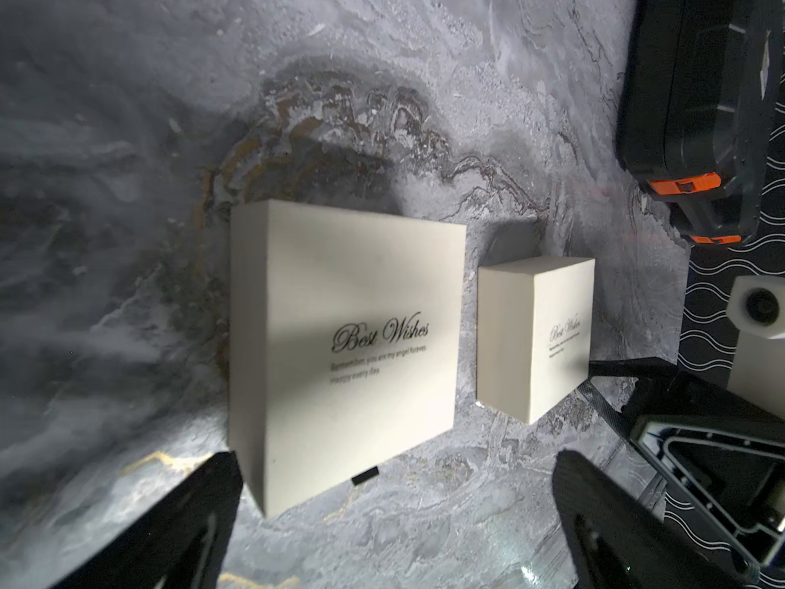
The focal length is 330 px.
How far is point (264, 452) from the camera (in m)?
0.088
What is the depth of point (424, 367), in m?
0.125
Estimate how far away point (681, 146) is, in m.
0.271
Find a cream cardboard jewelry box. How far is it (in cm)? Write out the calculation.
Position in the image: (347, 283)
Endpoints: (345, 480), (348, 210)
Span in pixels = √((348 − 345)² + (480 − 210)²) = 270 px
Actual span ≈ 7.9 cm
Distance from the camera = focal length × actual span / span in pixels = 330 × 7.9 / 270 = 9.7 cm
